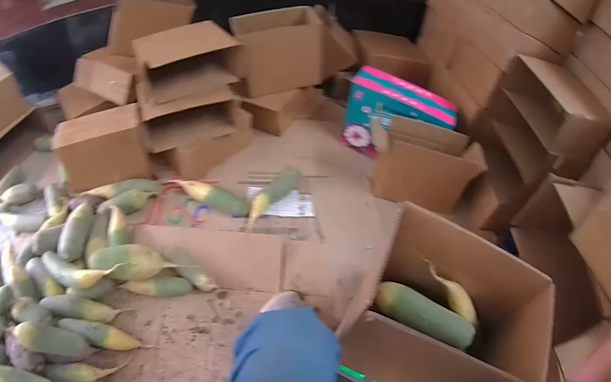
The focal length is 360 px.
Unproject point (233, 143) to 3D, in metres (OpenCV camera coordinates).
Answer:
(-0.236, -0.160, 1.160)

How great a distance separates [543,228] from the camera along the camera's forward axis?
72.4 centimetres

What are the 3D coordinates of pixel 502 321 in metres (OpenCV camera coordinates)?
(0.402, 0.233, 0.590)

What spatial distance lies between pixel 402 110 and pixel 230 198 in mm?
594

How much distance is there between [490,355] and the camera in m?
0.625

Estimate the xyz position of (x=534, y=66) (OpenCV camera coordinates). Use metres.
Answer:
(0.694, -0.394, 0.847)

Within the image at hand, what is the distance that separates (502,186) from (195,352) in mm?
1008

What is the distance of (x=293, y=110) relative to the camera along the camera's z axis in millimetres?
1254

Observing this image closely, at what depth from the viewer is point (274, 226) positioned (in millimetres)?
992

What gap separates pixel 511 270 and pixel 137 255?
0.787 m

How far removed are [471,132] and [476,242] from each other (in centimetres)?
61.4

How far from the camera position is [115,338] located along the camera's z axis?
672 mm

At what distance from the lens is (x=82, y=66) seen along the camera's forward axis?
999mm

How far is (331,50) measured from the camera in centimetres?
123.5

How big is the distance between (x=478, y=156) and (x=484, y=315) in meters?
0.572

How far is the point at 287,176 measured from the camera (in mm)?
1083

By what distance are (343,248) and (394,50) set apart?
836 millimetres

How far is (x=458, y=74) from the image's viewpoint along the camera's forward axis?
1142 millimetres
